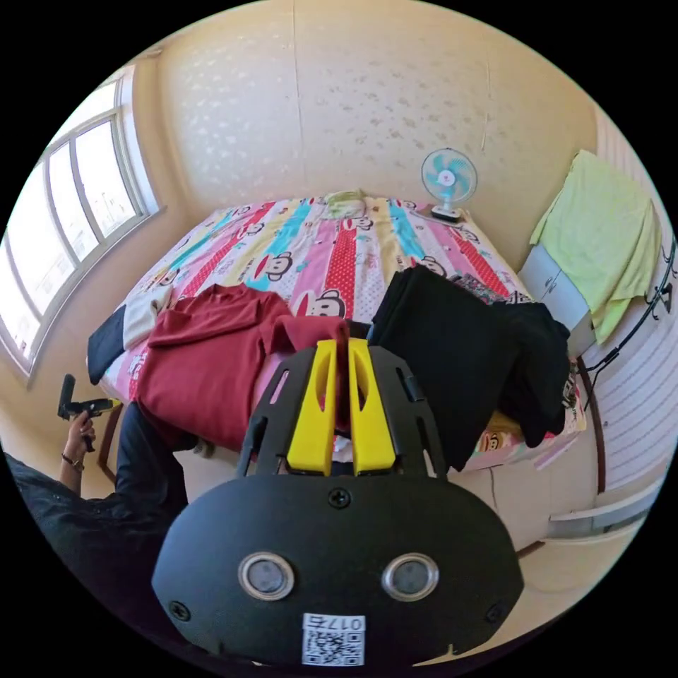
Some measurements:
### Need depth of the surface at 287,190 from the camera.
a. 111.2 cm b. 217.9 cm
a

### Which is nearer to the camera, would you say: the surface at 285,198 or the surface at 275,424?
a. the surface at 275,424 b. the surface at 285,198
a

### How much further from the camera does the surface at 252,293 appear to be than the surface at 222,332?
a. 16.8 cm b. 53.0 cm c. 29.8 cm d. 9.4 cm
d

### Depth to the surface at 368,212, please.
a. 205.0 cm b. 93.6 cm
b

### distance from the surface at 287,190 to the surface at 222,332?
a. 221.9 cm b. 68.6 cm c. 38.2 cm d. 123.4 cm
d

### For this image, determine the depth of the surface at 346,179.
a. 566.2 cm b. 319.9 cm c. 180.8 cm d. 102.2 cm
d

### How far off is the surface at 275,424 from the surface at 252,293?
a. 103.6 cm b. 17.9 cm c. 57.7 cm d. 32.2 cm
c

